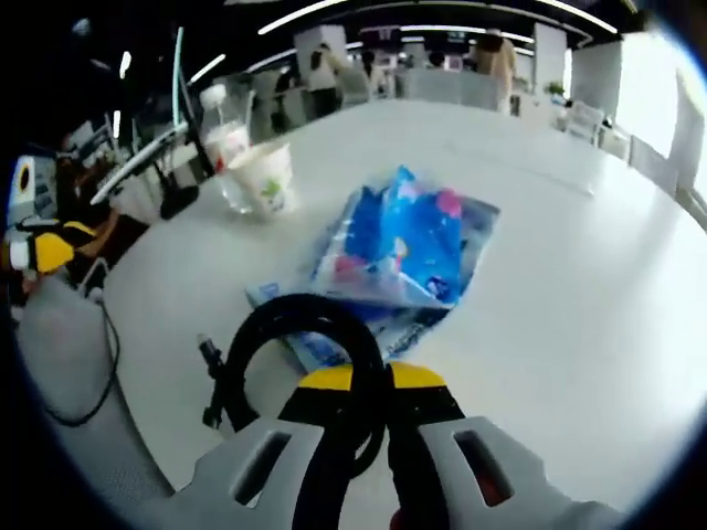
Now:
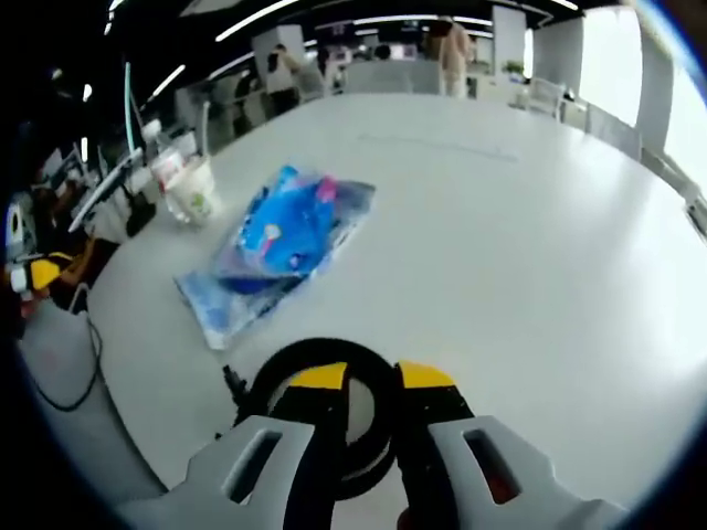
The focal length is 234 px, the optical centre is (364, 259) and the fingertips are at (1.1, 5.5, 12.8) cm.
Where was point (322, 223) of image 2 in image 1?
[453, 243]
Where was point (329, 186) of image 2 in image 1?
[453, 200]
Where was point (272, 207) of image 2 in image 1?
[393, 214]
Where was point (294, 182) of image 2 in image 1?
[411, 188]
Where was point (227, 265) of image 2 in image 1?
[334, 283]
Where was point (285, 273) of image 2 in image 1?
[427, 302]
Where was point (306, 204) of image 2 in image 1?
[430, 217]
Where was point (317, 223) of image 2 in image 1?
[448, 242]
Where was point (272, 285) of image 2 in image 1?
[399, 313]
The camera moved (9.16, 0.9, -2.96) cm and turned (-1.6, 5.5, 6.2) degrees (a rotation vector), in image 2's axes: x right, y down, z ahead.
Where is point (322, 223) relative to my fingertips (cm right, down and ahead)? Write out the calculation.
In image 1: (453, 243)
Lens distortion: small
Corrected for the turn = (453, 243) rotated by (1.6, -5.5, -6.2) degrees = (426, 229)
Disparity in x = 426 - 322 = 104 px
Pixels from centre = 426 - 364 = 62 px
Depth = (focal length * move right - pixels from centre * move ahead) / disparity = (234 * 9.16 - 62 * (-2.96)) / 104 = (2143.44 - (-183.52)) / 104 = 2326.96 / 104 = 22.4 cm
Right of the camera ~ -4.2 cm
Down from the camera ~ -3.5 cm
Offset = (right, down, depth) - fingertips = (-4.2, -3.5, 22.4) - (1.1, 5.5, 12.8) = (-5.3, -9.0, 9.6) cm
Between the fingers? no
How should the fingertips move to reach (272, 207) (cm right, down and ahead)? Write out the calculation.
In image 1: (393, 214)
Lens distortion: too large to triangulate
Depth by eye ~ 21.3 cm
Right of the camera ~ -9.1 cm
Down from the camera ~ -5.1 cm
Offset = (right, down, depth) - fingertips = (-9.1, -5.1, 21.3) - (1.1, 5.5, 12.8) = (-10.2, -10.6, 8.5) cm
Between the fingers? no
